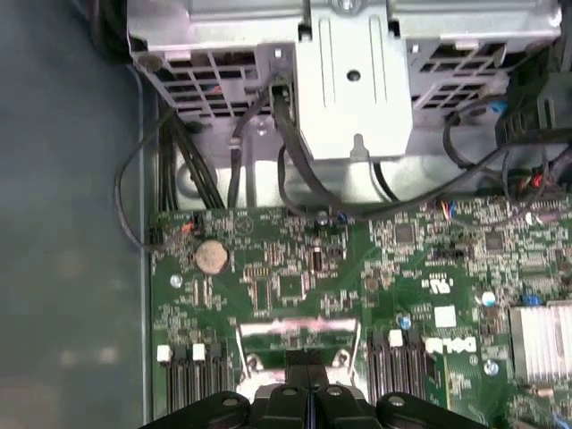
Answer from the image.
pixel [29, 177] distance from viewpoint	5.0 inches.
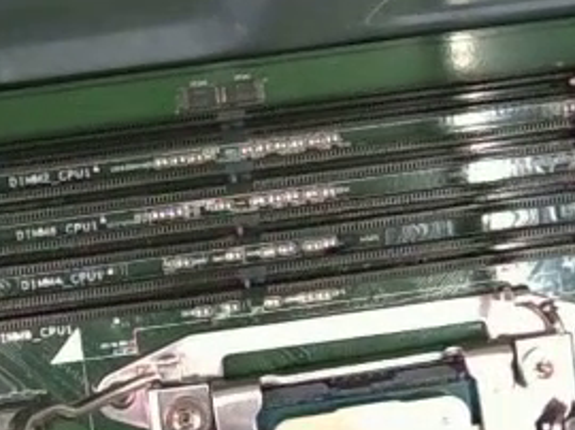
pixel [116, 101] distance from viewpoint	6.4 inches.
